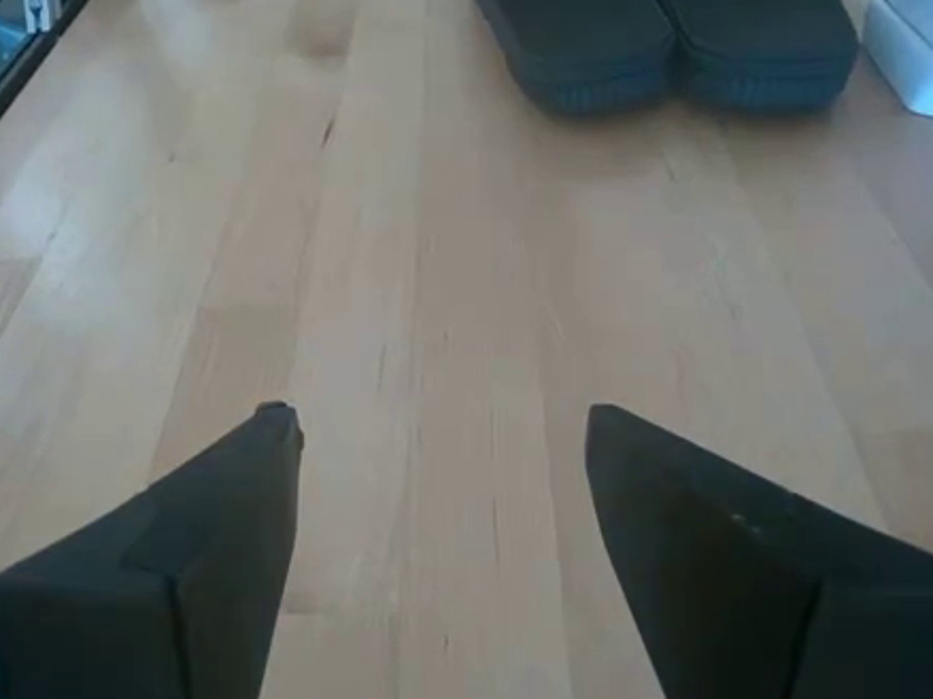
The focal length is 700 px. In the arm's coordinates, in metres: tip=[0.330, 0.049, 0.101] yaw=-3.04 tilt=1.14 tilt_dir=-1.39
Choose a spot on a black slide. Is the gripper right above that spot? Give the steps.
Black slide: pixel (751, 1)
Going straight down, the gripper lands at: (501, 679)
Offset right in the image: about 0.159 m
Offset up in the image: about 0.290 m
Image right, in the arm's axes = (cos(yaw), sin(yaw)) = (cos(-3.04), sin(-3.04)) = (-0.995, -0.101)
Image up, in the arm's axes = (-sin(yaw), cos(yaw)) = (0.101, -0.995)
Move = offset right * image right + offset up * image up = 0.159 * (-0.995, -0.101) + 0.290 * (0.101, -0.995) = (-0.129, -0.305) m
Target = tip + move = (0.330, 0.049) + (-0.129, -0.305) = (0.201, -0.256) m
Distance to move = sqrt((-0.129)^2 + (-0.305)^2) = 0.331 m
Lined up (within 0.02 m)? 0.331 >= 0.02, so no
